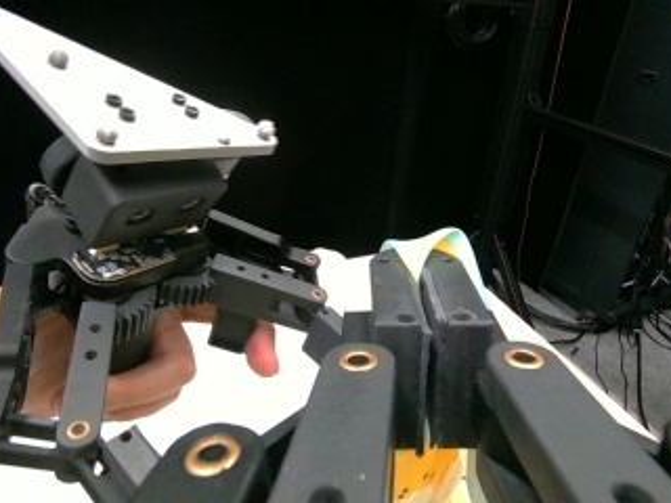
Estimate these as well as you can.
**Where along the depth axis is the surface at (588, 252), counting from the camera? [meters] Roughly is fine. Tell me briefly.**
The surface at (588, 252) sits about 1.6m away.

**Where along the depth axis is the surface at (317, 223), counting from the camera? [meters] Roughly is fine. Tell me briefly.**
The surface at (317, 223) sits about 1.3m away.

**Where along the depth axis is the surface at (634, 22), counting from the camera? [meters] Roughly is fine. Tell me briefly.**
The surface at (634, 22) sits about 1.2m away.

